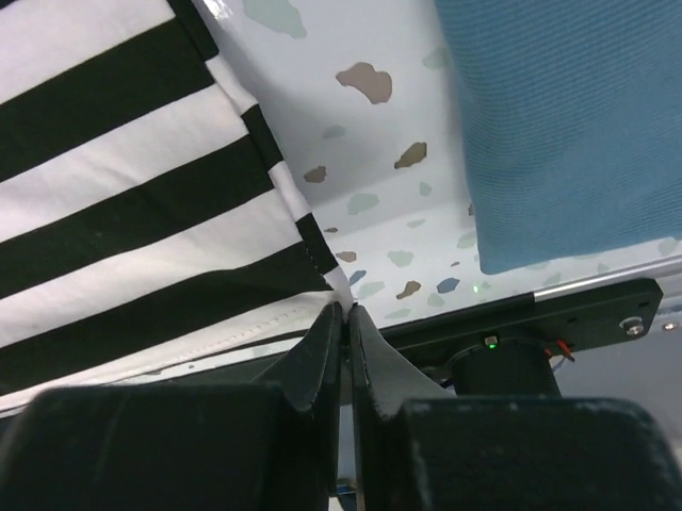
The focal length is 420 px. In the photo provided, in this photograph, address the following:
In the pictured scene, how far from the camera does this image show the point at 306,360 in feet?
0.30

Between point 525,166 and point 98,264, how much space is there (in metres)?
0.18

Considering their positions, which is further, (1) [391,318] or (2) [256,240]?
(1) [391,318]

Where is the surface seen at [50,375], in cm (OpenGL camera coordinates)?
(-18.3, -6.9, -25.3)

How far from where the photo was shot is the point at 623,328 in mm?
273

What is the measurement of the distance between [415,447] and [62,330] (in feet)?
0.82

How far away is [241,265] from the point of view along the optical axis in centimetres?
19.1

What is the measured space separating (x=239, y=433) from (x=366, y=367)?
58 mm

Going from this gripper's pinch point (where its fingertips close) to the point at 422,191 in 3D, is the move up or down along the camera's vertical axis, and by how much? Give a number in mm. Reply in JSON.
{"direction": "up", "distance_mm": 48}

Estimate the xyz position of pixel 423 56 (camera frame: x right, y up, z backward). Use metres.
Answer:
(0.023, 0.064, -0.130)

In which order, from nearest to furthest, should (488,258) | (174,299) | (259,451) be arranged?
(259,451) → (488,258) → (174,299)

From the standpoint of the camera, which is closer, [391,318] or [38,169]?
[38,169]

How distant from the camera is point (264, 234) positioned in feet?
0.59

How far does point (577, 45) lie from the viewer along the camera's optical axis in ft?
0.32

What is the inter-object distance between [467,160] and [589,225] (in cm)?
5.2

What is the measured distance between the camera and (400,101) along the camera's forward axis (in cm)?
14.3

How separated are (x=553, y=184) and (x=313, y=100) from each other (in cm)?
8.3

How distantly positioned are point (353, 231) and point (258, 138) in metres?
0.07

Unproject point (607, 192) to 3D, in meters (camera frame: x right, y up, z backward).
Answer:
(0.086, 0.023, -0.139)

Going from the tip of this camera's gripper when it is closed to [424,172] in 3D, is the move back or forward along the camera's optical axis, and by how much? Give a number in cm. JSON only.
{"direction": "forward", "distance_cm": 2.0}

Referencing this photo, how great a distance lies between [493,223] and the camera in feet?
0.51

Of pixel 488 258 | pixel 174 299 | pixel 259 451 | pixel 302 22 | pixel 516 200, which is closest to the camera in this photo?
pixel 259 451

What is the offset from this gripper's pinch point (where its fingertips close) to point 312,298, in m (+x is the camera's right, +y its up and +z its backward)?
(-0.017, -0.001, -0.063)

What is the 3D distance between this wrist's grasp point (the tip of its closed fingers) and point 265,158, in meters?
0.06

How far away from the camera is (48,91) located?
13.0 centimetres

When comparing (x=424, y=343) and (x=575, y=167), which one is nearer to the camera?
(x=575, y=167)

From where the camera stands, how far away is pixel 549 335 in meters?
0.28
